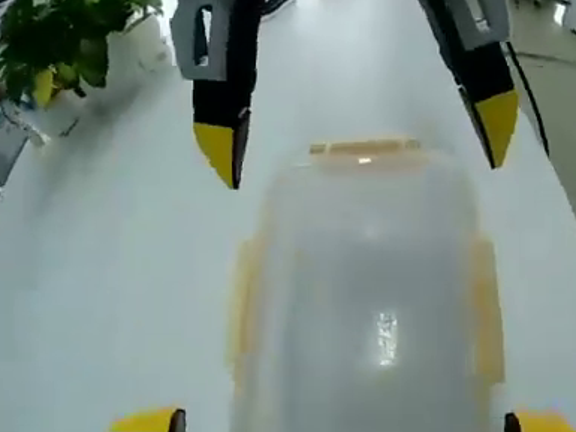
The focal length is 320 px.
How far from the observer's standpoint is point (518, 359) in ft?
0.45

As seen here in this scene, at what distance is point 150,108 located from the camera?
1.446 feet

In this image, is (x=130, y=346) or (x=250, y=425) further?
(x=130, y=346)

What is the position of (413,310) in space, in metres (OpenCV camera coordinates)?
(0.077, 0.057, 0.178)

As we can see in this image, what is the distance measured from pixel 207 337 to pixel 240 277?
51 mm

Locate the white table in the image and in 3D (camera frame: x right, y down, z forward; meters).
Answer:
(97, 272), at (-0.212, 0.051, 0.299)

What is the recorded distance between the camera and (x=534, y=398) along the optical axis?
0.12 meters

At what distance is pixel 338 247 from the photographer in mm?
217

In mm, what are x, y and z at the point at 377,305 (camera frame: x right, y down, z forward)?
(56, 56, 187)

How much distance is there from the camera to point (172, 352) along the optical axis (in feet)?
0.72

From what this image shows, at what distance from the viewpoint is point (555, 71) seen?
117.4 cm

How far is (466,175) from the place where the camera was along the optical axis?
21.3 cm

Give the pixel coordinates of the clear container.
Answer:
[364, 325]

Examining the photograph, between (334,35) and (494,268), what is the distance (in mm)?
361

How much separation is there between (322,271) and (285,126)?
15.7 cm

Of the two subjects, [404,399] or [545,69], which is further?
[545,69]

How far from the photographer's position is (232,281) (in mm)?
232

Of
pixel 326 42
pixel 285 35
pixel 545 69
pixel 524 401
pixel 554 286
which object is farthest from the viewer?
pixel 545 69

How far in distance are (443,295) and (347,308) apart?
6.2cm
